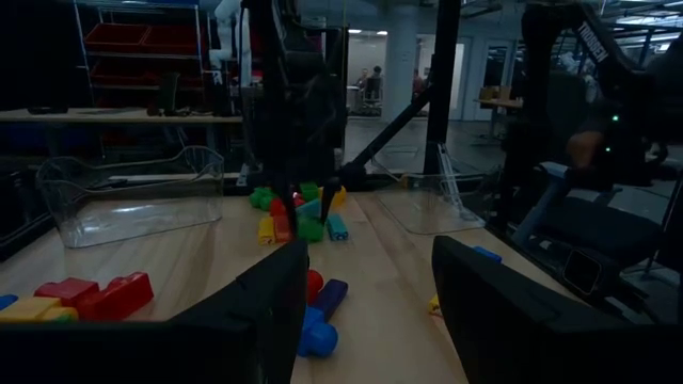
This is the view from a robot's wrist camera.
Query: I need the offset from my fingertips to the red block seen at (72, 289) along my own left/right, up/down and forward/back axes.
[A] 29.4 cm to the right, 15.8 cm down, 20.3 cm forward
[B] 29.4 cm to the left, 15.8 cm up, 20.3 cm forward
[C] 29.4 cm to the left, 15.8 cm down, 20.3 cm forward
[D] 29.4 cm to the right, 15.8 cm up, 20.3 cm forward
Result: C
